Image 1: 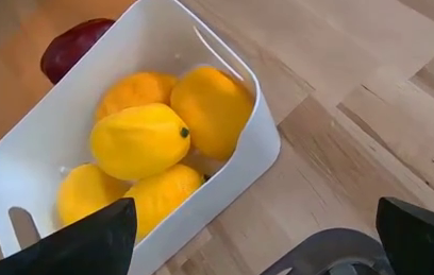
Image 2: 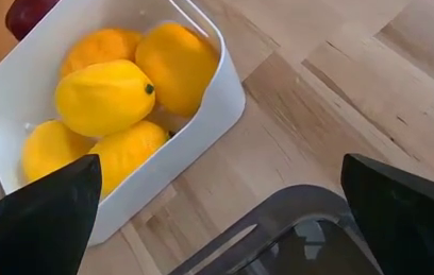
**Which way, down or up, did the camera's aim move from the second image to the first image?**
up

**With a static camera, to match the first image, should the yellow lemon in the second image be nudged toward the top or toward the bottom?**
toward the bottom

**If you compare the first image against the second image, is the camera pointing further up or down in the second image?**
down

